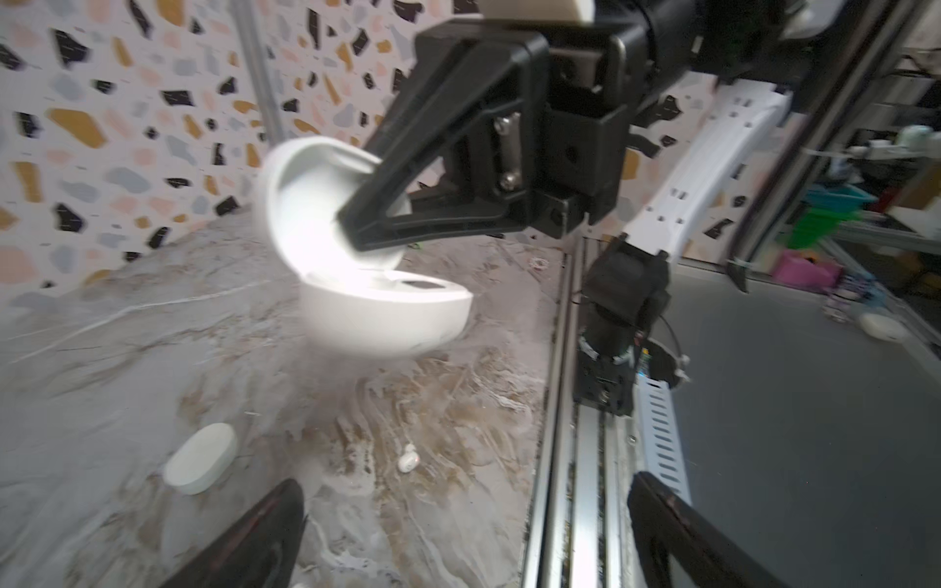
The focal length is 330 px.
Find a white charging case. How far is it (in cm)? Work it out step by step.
Position in the image: (387, 310)
Opposite edges: (275, 147), (417, 354)
Size in the image = sqrt((417 - 275)^2 + (354 - 147)^2) = 251 px
Actual size: about 6.5 cm
Distance from the camera = focal length * actual size / size in the image = 330 * 6.5 / 251 = 8.5 cm
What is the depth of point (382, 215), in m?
0.118
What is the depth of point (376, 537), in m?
0.288
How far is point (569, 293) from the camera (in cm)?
56.8
